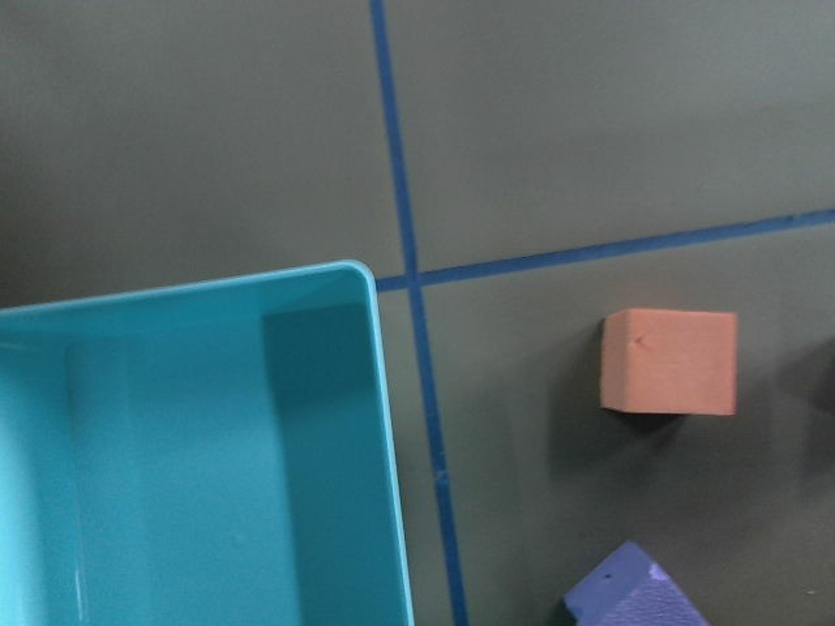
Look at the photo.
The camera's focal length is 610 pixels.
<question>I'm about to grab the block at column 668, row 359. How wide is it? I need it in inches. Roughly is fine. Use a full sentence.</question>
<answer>A grasp on the block at column 668, row 359 requires a jaw opening of about 3 in.</answer>
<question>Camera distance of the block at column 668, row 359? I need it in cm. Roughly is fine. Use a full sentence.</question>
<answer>The camera is separated from the block at column 668, row 359 by 36 cm.</answer>
